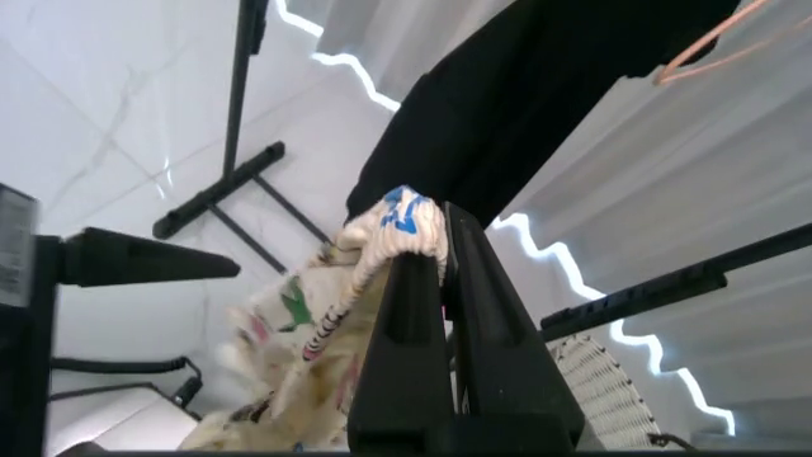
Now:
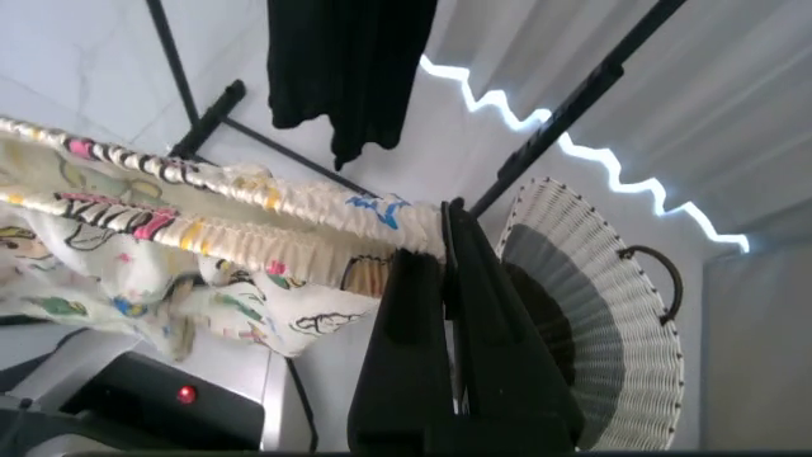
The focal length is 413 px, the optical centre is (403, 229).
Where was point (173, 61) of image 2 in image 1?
[234, 119]
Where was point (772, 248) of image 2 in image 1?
[761, 436]
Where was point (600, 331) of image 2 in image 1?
out of view
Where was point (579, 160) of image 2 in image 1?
[586, 300]
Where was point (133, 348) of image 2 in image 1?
[99, 438]
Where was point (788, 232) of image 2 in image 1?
[779, 425]
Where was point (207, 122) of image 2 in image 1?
[238, 176]
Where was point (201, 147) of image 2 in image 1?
[223, 200]
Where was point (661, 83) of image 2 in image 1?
[686, 254]
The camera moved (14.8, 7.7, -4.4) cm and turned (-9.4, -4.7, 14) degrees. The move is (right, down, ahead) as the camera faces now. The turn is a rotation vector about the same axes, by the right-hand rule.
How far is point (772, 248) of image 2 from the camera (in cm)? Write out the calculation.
In image 1: (761, 436)
Lens distortion: small
With the camera's turn undone = (761, 436) rotated by (9.4, 4.7, -14) degrees = (838, 274)
Parallax in x = 838 - 772 = 66 px
Pixels from centre = 838 - 403 = 435 px
Depth = (focal length · move right - pixels from centre · move ahead) / parallax = (413 · 14.8 - 435 · (-4.4)) / 66 = (6112.4 - (-1914)) / 66 = 8026.4 / 66 = 121.6 cm
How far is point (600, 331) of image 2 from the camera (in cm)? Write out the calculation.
In image 1: out of view, so can't triangulate
Depth ≈ 86.3 cm
